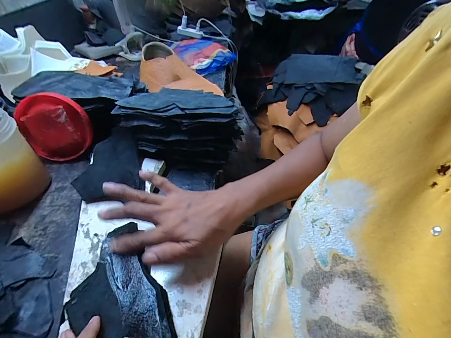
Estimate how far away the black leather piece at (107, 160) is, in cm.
37.4
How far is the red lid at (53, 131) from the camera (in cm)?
40.8
